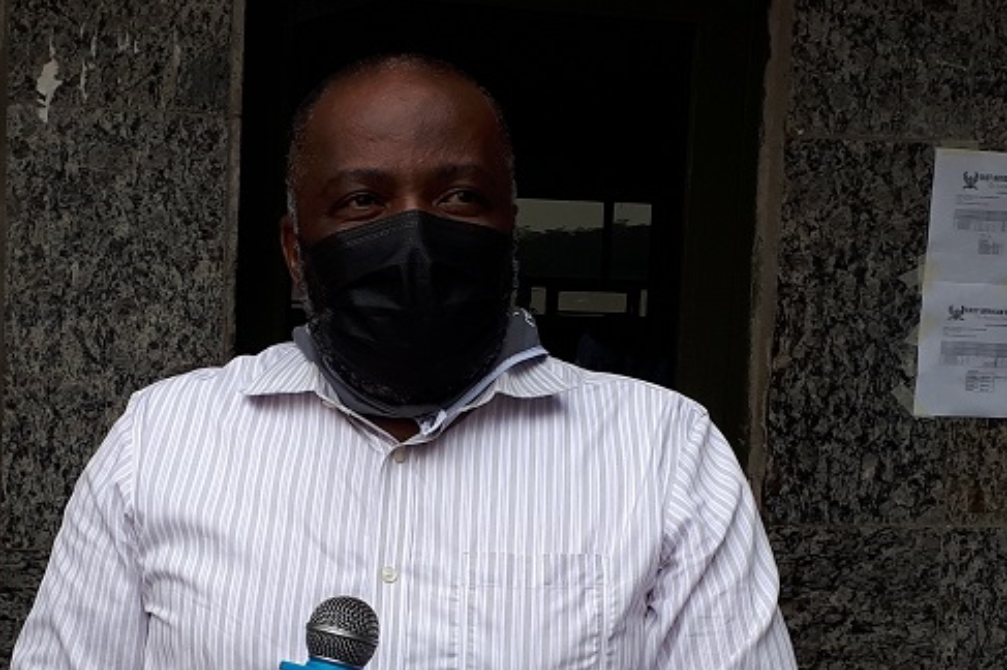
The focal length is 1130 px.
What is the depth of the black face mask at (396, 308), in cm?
82.0
